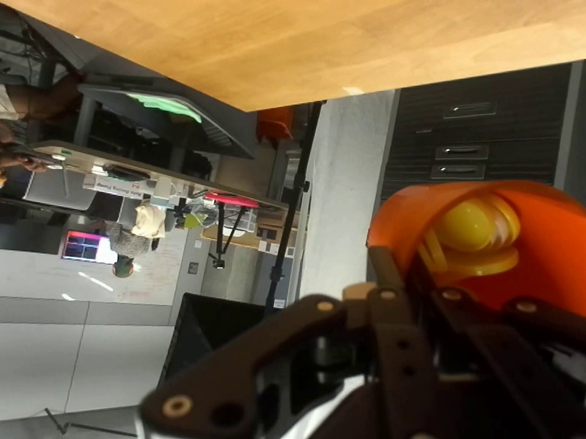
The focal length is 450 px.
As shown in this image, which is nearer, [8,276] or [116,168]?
[116,168]

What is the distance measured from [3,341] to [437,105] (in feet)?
14.354

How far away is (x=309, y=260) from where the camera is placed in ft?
5.688

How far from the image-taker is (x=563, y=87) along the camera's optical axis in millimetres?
1367

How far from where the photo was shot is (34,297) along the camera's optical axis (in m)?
4.333

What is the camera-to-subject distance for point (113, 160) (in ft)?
6.781

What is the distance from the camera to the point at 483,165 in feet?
4.753

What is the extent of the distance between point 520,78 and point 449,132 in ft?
0.928

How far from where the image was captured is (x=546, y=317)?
0.367 ft

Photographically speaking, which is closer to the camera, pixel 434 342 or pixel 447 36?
pixel 434 342

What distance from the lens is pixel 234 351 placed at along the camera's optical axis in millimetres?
101

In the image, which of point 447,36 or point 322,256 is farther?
point 322,256

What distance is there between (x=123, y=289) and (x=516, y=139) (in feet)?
14.283

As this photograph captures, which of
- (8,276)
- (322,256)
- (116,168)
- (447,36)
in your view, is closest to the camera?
(447,36)

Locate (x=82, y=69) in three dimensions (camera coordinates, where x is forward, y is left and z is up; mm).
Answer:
(1868, 856, 612)

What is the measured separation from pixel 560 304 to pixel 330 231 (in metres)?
1.584

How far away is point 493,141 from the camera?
1.462 meters

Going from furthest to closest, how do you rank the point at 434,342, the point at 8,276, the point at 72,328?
1. the point at 72,328
2. the point at 8,276
3. the point at 434,342

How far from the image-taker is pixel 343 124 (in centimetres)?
174.8

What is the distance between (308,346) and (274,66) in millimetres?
497

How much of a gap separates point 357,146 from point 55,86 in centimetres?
148.6

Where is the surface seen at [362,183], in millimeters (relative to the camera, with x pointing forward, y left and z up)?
(1826, -285, 149)

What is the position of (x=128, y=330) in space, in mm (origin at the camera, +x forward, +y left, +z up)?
(4907, 1772, -1200)
